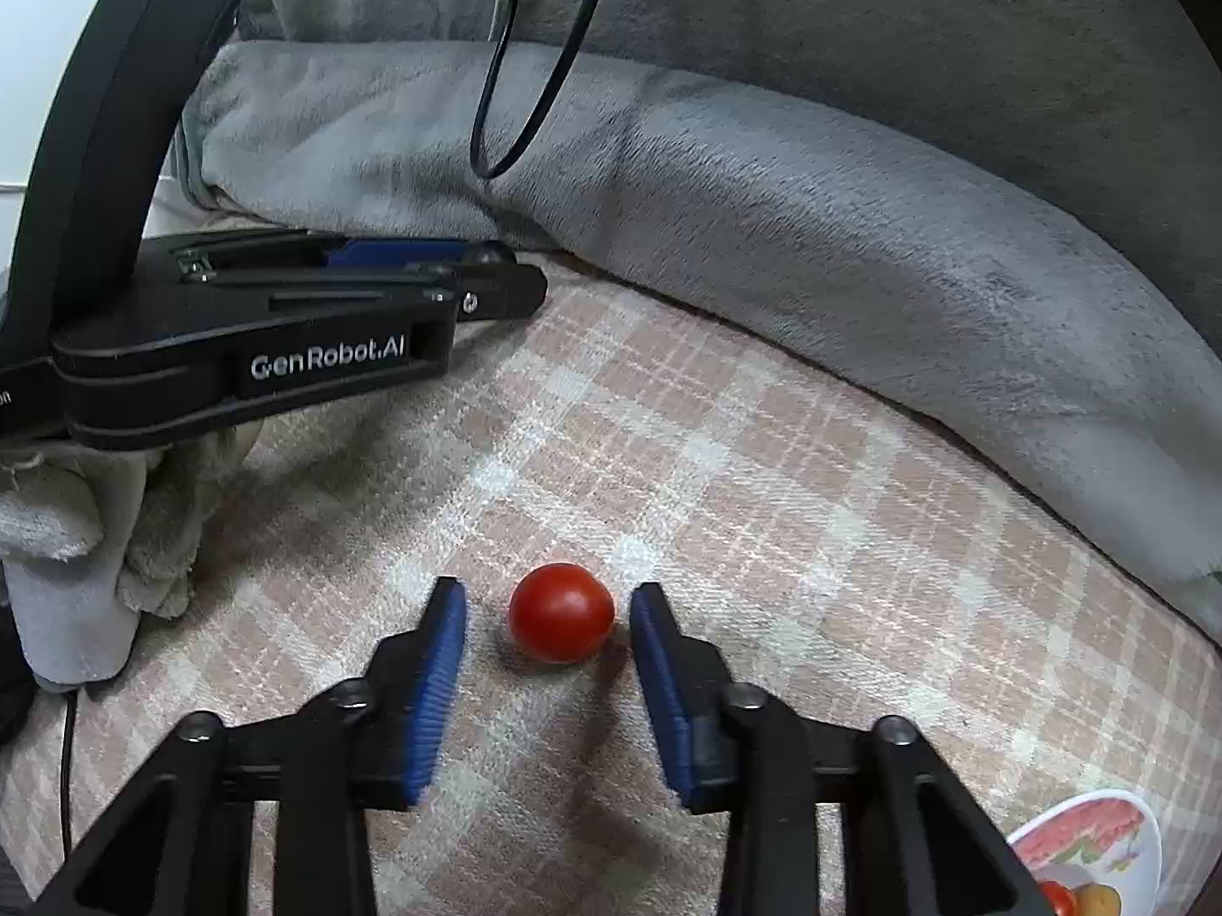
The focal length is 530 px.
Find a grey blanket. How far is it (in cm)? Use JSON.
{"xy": [801, 220], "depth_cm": 12.2}
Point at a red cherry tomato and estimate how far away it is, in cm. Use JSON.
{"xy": [559, 606], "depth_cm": 11.8}
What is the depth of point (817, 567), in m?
0.13
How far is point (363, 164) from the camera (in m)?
0.19
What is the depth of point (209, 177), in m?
0.22
